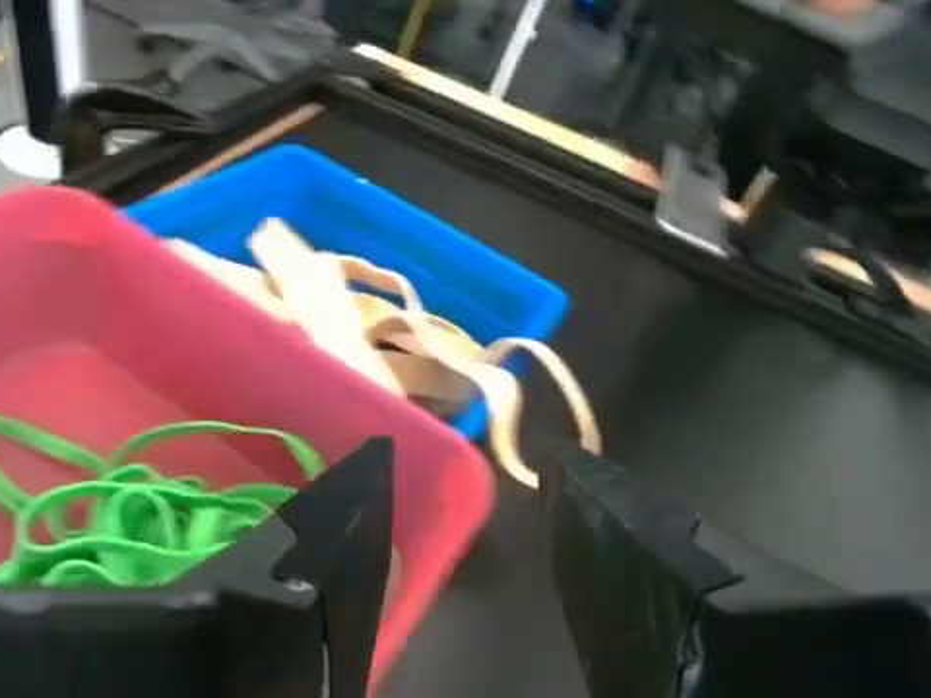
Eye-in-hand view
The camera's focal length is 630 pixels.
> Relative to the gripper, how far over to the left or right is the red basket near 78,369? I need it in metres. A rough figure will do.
left by 0.14 m
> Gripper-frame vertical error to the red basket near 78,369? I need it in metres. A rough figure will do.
down by 0.03 m
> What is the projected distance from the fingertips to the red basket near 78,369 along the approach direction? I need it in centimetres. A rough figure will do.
13 cm
